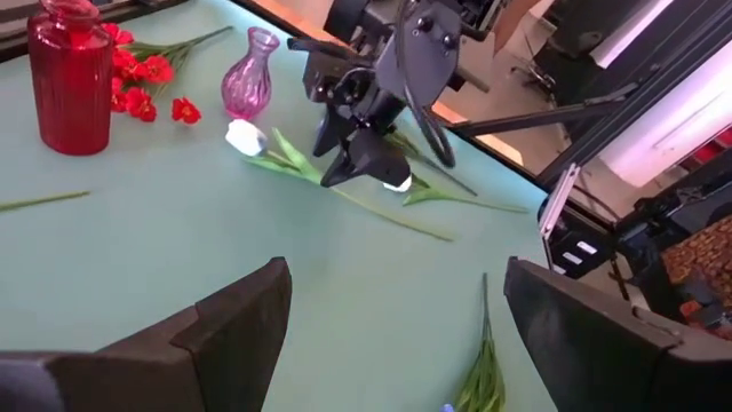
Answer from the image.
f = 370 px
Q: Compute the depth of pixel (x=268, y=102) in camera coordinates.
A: About 48 cm.
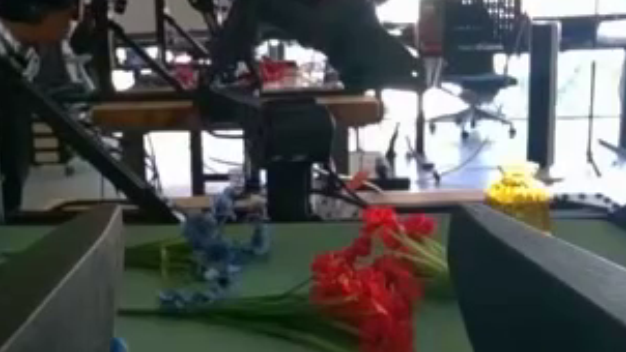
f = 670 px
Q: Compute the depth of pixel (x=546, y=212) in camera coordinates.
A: About 63 cm.
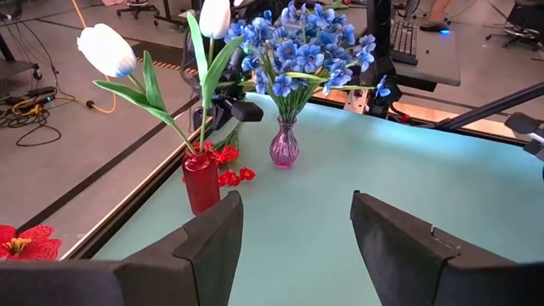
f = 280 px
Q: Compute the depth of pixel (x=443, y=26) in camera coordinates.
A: About 124 cm.
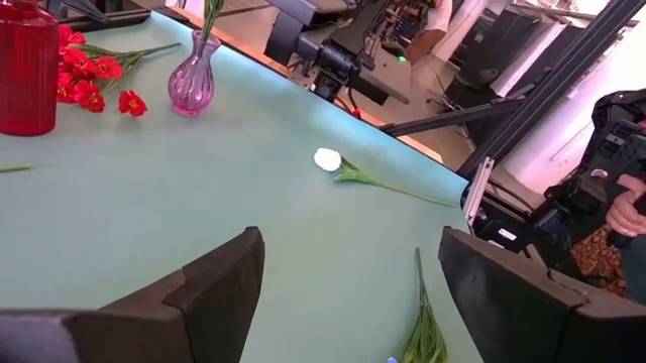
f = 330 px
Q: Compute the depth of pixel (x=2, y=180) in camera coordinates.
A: About 27 cm.
